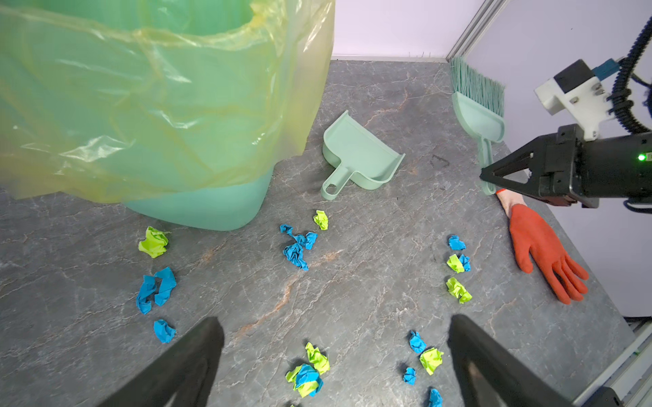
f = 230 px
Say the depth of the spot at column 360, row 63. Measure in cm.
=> 55.7 cm from the camera.
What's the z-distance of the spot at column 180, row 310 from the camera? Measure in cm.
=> 27.0 cm from the camera.
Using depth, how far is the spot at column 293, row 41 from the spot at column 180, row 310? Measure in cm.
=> About 29.2 cm apart.
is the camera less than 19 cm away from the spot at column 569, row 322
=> No.
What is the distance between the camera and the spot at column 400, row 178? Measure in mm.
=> 440 mm.
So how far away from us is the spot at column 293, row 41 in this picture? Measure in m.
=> Roughly 0.136 m from the viewpoint.
